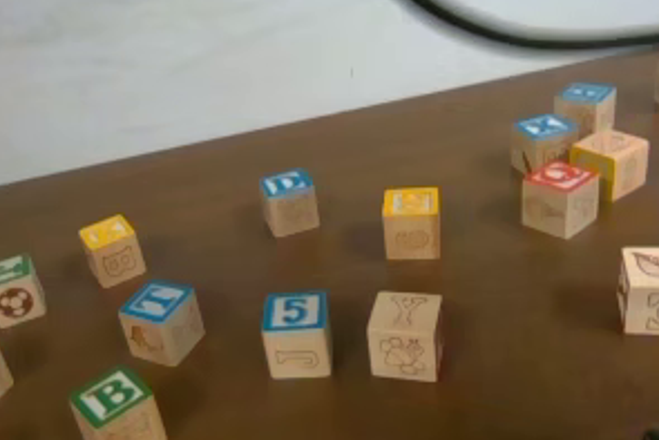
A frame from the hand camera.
> Should the camera pan right to bring the blue-lettered cube seen at x=161, y=318 to the centre of the shot?
No
> If the left and right halves of the photo were swapped, would the green block seen at x=117, y=394 end up in the left half?
No
> Sweeping a ruler's edge top-to-bottom across the picture, which object does it meet first, the green block seen at x=117, y=394 or the blue-lettered cube seen at x=161, y=318?
The blue-lettered cube
